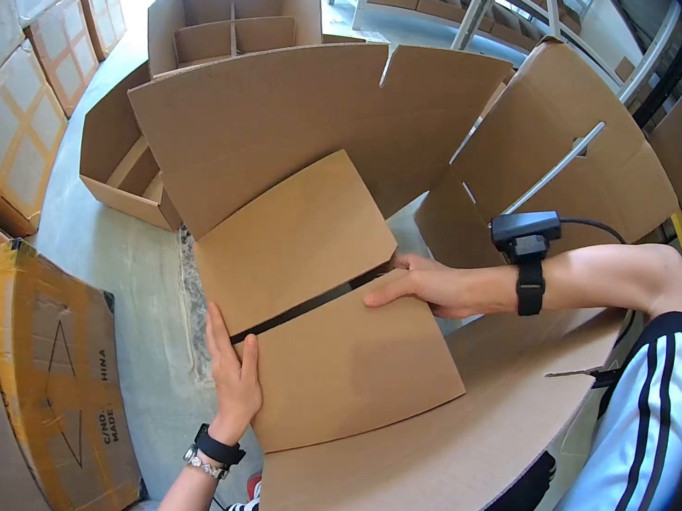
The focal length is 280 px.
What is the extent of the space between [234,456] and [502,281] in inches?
13.33

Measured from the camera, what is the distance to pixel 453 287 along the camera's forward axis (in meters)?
0.238

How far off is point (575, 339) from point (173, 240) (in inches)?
29.26

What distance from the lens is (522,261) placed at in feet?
0.696

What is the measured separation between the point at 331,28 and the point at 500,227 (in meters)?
1.562

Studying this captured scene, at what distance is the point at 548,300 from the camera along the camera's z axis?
0.642 ft

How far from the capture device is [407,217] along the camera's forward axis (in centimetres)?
71.4

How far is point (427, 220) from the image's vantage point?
0.677 m

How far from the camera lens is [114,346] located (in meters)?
0.445

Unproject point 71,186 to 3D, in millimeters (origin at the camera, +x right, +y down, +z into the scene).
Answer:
(-850, -212, 566)

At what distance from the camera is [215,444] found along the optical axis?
0.796 feet

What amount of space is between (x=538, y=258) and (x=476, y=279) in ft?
0.201

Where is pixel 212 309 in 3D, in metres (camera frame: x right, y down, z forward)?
(-0.162, 0.070, 0.328)

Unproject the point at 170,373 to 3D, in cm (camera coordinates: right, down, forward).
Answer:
(-34.8, 25.0, 47.2)

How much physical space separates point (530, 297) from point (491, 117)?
34.5 centimetres

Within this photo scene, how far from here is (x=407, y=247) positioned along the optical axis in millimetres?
691

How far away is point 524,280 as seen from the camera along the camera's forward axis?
0.209 m
